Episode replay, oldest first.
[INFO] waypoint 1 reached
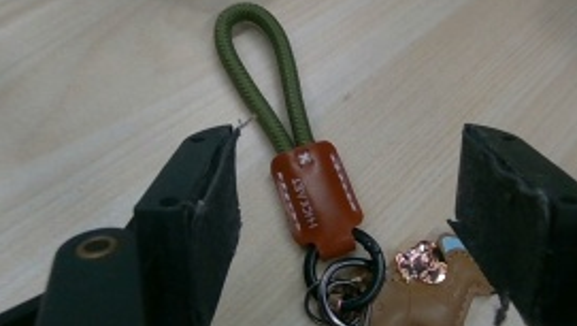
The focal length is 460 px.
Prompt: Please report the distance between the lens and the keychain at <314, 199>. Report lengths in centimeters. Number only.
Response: 16.2

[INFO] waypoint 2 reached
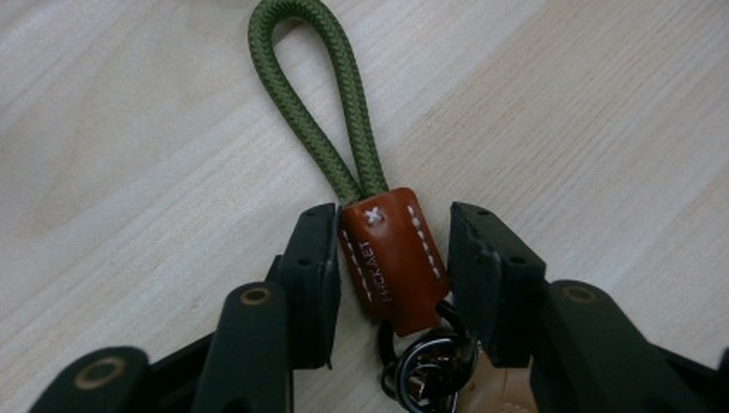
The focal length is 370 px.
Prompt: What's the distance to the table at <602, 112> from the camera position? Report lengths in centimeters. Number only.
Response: 12.4

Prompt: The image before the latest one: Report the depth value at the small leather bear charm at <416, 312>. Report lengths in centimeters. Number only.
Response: 16.0

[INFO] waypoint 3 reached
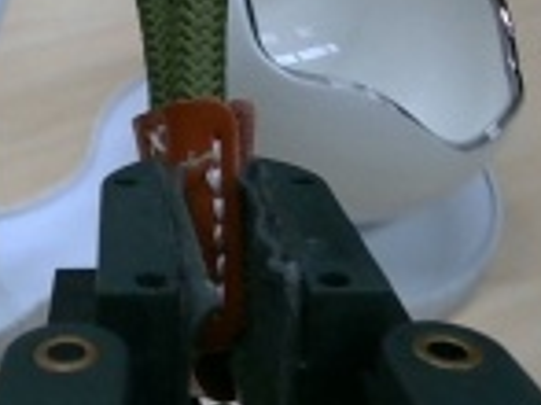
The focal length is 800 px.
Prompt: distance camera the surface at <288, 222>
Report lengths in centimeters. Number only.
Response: 8.8

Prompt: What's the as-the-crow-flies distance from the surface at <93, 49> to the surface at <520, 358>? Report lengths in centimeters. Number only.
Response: 24.6

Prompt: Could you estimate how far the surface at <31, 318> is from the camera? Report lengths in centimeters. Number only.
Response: 26.1

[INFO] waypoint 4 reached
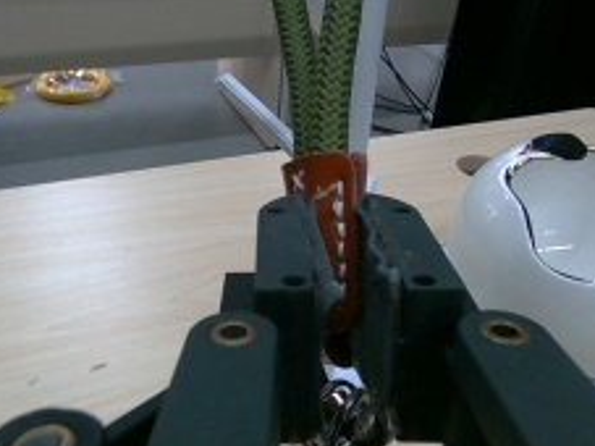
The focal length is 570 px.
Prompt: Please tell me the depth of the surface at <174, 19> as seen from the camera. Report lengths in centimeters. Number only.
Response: 151.4

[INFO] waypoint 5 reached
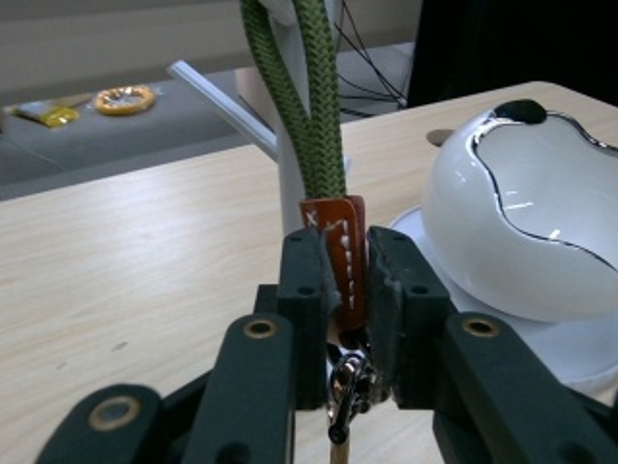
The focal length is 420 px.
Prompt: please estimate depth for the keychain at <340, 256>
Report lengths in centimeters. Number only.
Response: 9.3

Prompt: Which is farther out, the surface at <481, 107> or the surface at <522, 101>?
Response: surface at <481, 107>

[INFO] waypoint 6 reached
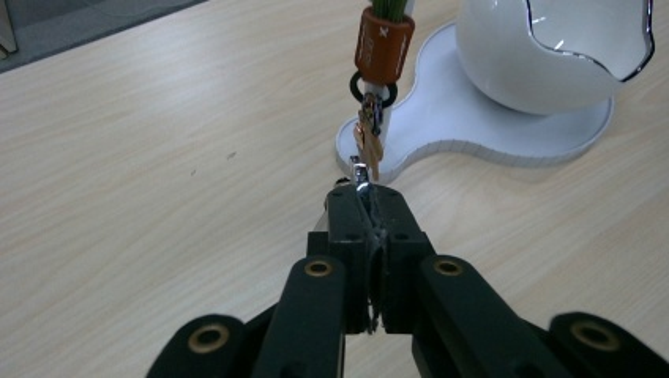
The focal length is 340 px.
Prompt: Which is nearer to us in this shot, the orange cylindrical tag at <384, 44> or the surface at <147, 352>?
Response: orange cylindrical tag at <384, 44>

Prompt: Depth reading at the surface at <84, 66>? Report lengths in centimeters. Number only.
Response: 33.2

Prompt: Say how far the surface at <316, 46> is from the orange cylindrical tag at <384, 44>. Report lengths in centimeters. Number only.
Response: 20.4

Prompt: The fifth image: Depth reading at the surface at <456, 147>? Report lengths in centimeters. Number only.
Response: 22.9

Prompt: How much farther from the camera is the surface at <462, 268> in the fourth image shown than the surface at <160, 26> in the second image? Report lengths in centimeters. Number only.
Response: 18.8

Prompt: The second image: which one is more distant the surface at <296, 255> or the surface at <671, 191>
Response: surface at <671, 191>

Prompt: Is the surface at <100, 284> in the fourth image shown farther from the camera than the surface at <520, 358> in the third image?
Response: yes

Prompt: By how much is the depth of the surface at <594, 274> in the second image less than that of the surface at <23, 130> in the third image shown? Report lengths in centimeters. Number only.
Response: 23.0

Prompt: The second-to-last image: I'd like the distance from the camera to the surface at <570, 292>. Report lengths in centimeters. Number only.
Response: 20.0

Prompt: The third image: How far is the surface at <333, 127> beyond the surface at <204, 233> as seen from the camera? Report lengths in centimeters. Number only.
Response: 15.4

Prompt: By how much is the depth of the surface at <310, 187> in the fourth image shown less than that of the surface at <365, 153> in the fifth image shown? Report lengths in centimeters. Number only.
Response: 33.8

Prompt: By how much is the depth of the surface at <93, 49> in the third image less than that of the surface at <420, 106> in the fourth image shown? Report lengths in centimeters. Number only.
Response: 171.1

